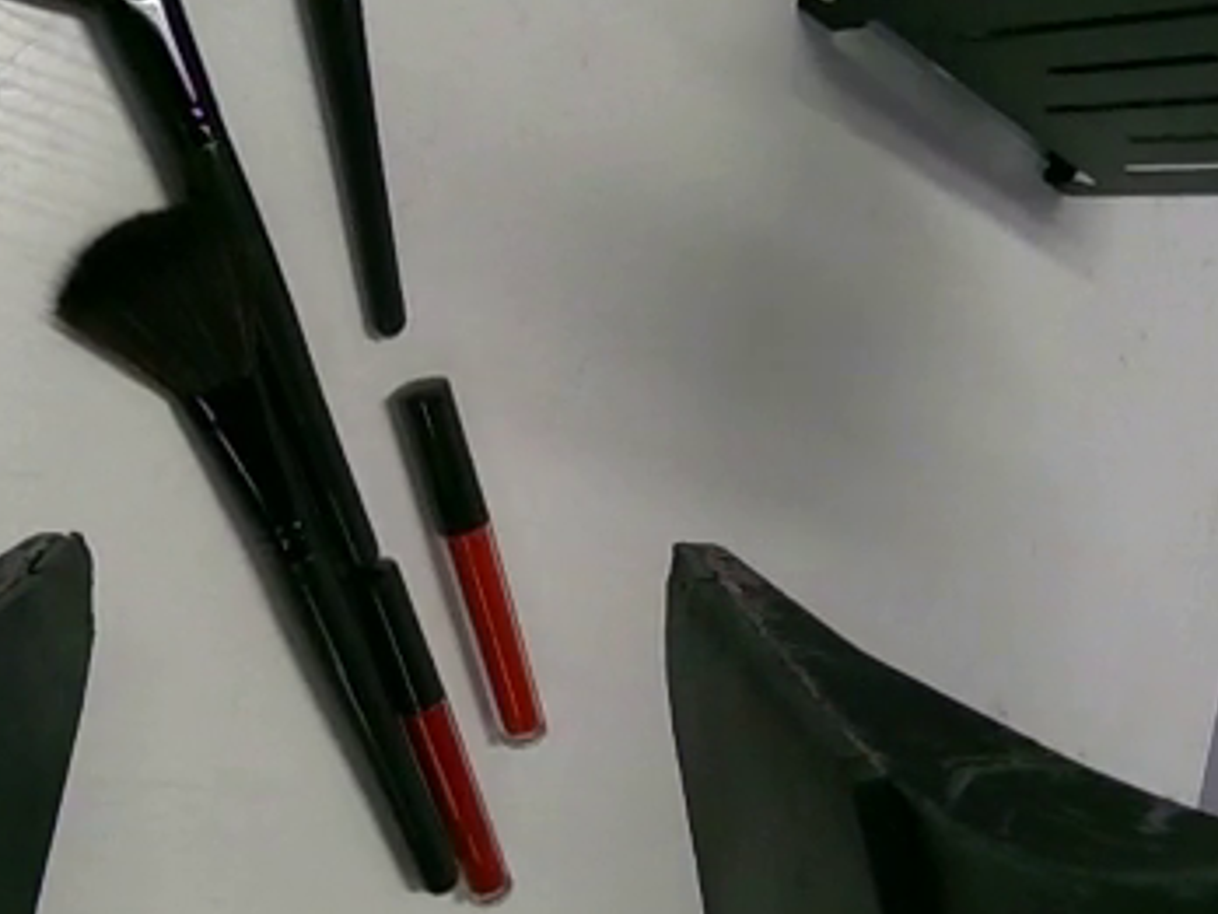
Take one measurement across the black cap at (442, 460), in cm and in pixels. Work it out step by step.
Physical span ≈ 4.0 cm
Endpoints: (416, 382), (466, 532)
Apparent span = √((466 − 416)² + (532 − 382)²) = 158 px
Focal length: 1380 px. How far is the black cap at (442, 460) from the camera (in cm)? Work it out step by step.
Distance from the camera = focal length × physical span ÷ apparent span = 1380 × 4.0 ÷ 158 = 34.9 cm
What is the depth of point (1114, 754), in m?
0.622
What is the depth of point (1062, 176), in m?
0.520
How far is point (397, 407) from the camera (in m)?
0.335
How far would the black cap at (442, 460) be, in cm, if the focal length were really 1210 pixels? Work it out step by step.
Distance from the camera = focal length × physical span ÷ apparent span = 1210 × 4.0 ÷ 158 = 30.6 cm
